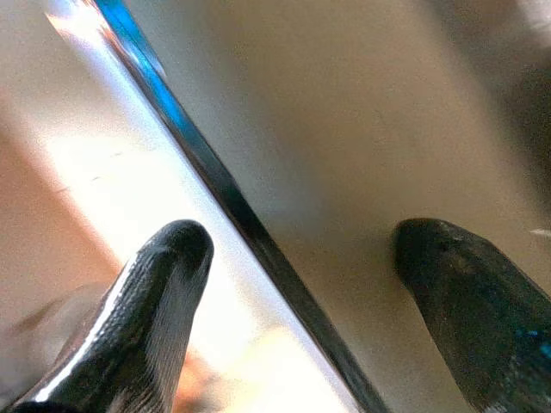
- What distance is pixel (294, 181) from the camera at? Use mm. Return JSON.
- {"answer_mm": 96}
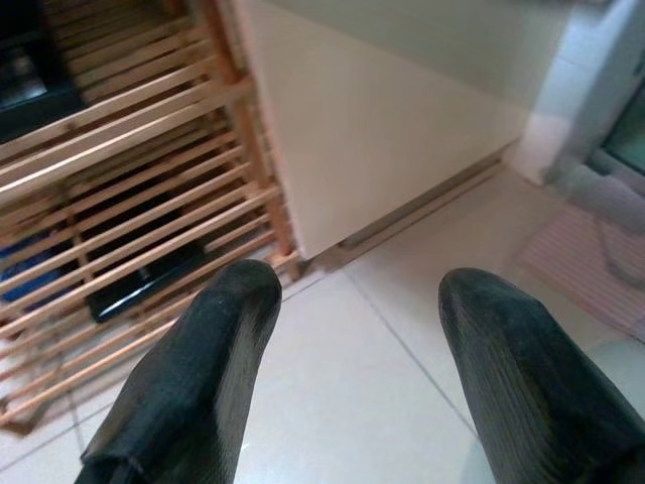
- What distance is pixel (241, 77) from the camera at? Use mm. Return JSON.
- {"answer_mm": 471}
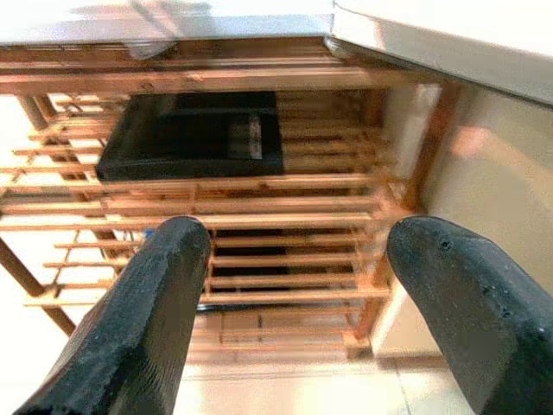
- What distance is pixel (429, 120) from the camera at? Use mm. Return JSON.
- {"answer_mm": 363}
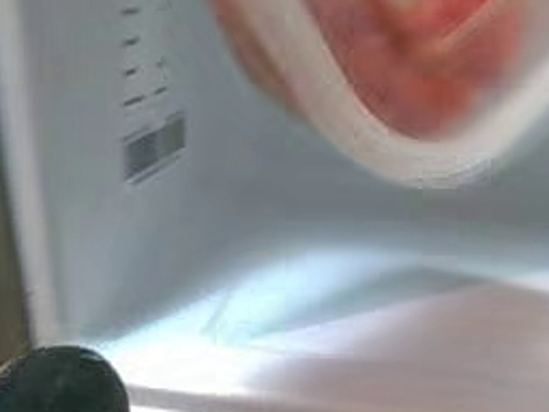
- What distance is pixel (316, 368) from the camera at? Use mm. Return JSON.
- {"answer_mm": 283}
